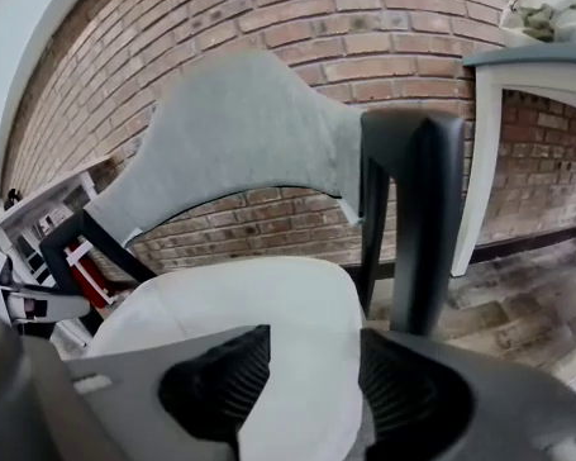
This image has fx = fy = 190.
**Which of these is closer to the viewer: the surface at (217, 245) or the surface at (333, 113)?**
The surface at (333, 113).

